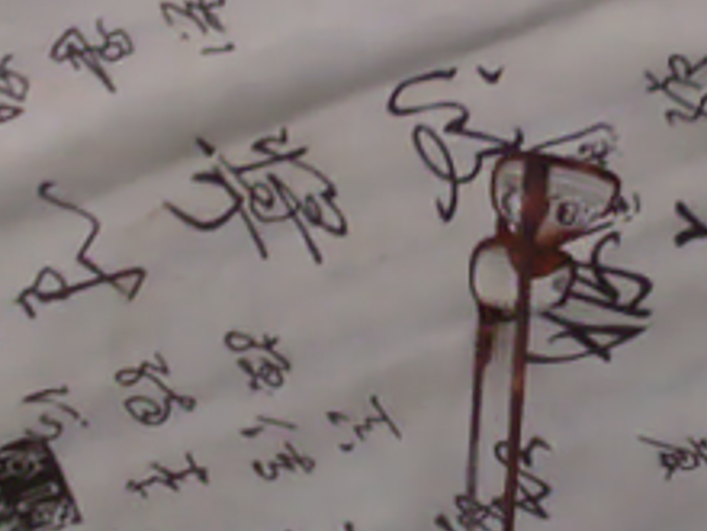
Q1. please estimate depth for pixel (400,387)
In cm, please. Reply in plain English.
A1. Along the camera's viewing axis, pixel (400,387) is 40cm out.

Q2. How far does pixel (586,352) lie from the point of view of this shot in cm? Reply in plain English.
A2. The image puts pixel (586,352) at a depth of 39cm.

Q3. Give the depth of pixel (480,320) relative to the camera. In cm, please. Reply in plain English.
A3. Pixel (480,320) appears at a camera distance of 39cm.

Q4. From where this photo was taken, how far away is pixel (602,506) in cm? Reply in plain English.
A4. Pixel (602,506) sits 40cm from the camera.

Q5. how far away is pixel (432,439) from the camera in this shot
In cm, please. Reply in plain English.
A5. In camera coordinates, pixel (432,439) has a depth of 40cm.

